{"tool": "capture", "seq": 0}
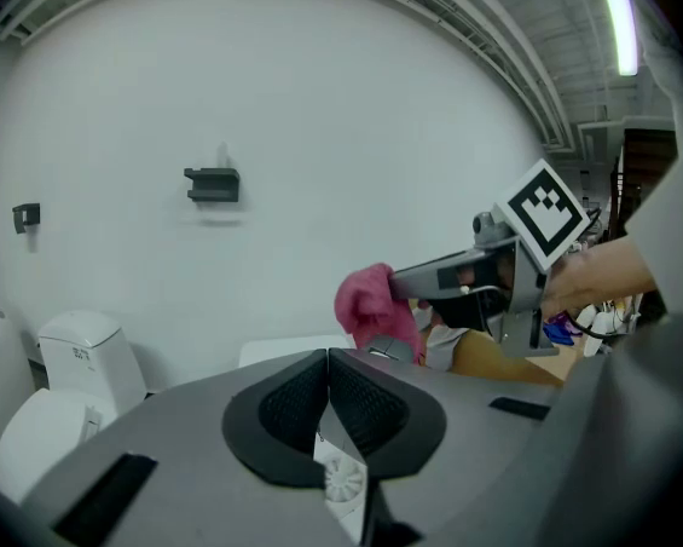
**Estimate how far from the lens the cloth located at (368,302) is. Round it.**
0.18 metres

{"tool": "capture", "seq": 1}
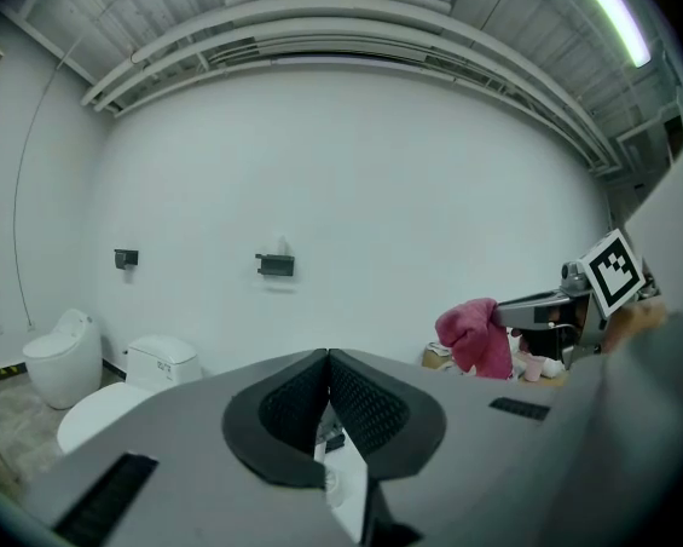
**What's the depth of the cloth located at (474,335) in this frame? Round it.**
0.19 metres

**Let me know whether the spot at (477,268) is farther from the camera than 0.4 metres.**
yep

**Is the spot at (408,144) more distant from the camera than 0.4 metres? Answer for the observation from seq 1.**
yep

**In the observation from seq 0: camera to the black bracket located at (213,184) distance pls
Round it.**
0.48 metres

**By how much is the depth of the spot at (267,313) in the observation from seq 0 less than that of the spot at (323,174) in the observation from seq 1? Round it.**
0.15 metres

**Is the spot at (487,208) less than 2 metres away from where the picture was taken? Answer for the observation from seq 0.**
yep

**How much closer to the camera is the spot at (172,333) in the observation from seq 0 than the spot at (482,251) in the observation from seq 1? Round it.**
0.35 metres

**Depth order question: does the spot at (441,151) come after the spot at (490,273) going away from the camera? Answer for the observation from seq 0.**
yep

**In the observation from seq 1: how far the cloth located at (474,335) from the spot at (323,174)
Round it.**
0.93 metres

